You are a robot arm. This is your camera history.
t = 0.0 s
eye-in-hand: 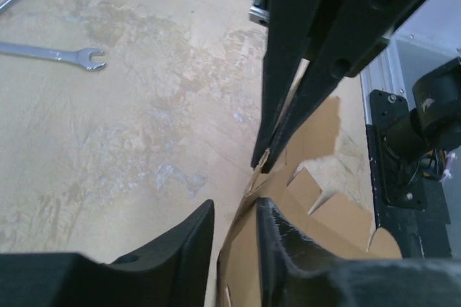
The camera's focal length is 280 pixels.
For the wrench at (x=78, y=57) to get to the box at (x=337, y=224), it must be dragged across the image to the right.
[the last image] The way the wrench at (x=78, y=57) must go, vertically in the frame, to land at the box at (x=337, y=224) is down.
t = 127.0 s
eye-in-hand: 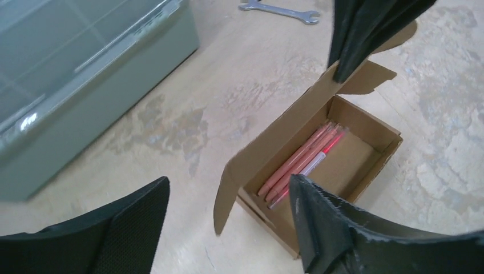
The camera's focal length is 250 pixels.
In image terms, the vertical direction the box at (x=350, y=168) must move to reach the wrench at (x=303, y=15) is up.
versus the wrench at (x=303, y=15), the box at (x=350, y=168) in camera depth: closer
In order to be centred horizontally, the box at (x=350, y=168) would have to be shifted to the left.
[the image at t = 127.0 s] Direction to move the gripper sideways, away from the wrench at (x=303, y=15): left.
